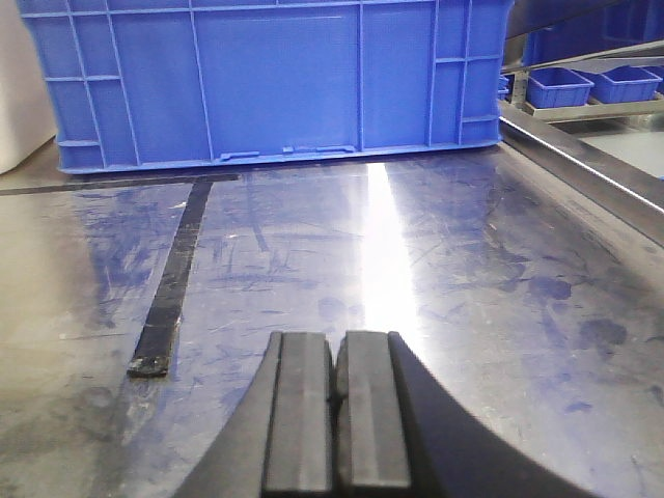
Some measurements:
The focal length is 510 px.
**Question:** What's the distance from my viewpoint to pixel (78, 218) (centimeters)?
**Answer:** ~39.4 cm

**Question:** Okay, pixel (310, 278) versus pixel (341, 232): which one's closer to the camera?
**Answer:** Pixel (310, 278)

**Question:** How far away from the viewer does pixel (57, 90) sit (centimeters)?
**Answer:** ~43.1 cm

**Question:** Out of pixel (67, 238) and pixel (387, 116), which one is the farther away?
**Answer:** Pixel (387, 116)

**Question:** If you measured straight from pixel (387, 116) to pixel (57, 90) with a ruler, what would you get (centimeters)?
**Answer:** ~28.1 cm

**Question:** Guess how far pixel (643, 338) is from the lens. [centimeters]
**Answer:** ~24.9 cm

